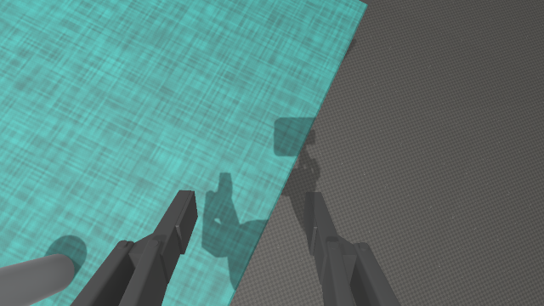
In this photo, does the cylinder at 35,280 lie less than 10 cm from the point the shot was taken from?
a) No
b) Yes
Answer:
a) No
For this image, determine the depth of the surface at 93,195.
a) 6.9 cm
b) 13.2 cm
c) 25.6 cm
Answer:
c) 25.6 cm
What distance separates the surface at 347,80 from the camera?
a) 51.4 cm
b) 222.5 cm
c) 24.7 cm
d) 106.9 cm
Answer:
d) 106.9 cm
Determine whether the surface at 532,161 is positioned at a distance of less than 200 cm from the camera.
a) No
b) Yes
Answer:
b) Yes
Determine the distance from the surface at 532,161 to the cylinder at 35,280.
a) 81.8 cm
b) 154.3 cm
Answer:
b) 154.3 cm
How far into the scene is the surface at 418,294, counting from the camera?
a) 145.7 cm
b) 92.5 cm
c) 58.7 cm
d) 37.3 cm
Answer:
b) 92.5 cm
